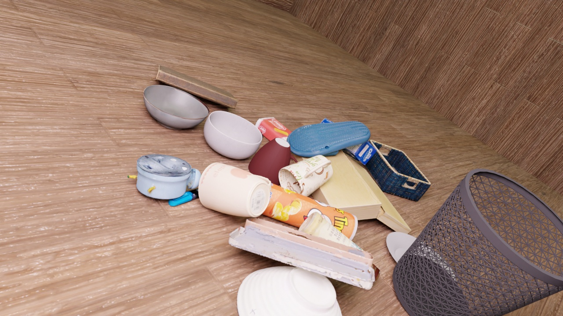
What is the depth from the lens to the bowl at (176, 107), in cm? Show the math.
Opposite edges: (143, 90), (204, 119)
Real size across the line of sight ≈ 15.1 cm
Apparent size = sqrt((204 - 143)^2 + (119 - 90)^2) = 68 px
Focal length ≈ 400 px
Depth = focal length * real size / apparent size = 400 * 15.1 / 68 = 88.8 cm
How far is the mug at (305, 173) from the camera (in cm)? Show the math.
Opposite edges: (280, 186), (332, 166)
Real size across the line of sight ≈ 11.7 cm
Apparent size = sqrt((332 - 280)^2 + (186 - 166)^2) = 56 px
Depth = focal length * real size / apparent size = 400 * 11.7 / 56 = 83.6 cm
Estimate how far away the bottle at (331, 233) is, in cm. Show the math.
Opposite edges: (301, 223), (379, 270)
Real size across the line of sight ≈ 16.5 cm
Apparent size = sqrt((379 - 301)^2 + (270 - 223)^2) = 91 px
Depth = focal length * real size / apparent size = 400 * 16.5 / 91 = 72.5 cm
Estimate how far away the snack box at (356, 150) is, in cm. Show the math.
Opposite edges: (324, 118), (371, 158)
Real size across the line of sight ≈ 17.8 cm
Apparent size = sqrt((371 - 324)^2 + (158 - 118)^2) = 62 px
Depth = focal length * real size / apparent size = 400 * 17.8 / 62 = 114.8 cm
